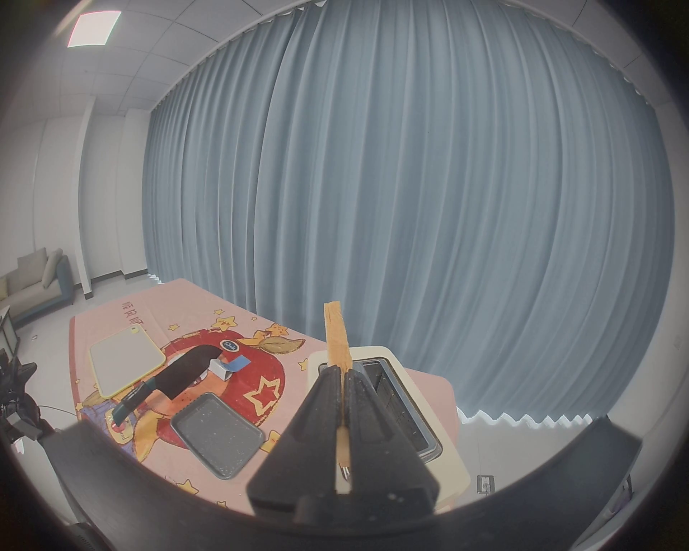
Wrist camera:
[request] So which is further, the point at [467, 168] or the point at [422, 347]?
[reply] the point at [422, 347]
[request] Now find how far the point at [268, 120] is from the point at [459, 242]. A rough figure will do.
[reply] approximately 125 centimetres
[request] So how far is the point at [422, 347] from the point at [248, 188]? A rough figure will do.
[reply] approximately 141 centimetres
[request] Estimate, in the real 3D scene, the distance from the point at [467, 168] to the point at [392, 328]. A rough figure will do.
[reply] approximately 87 centimetres
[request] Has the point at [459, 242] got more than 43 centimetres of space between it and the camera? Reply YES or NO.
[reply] YES
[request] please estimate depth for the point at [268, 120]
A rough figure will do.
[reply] approximately 87 centimetres
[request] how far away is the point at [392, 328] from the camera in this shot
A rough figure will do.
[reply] approximately 99 centimetres
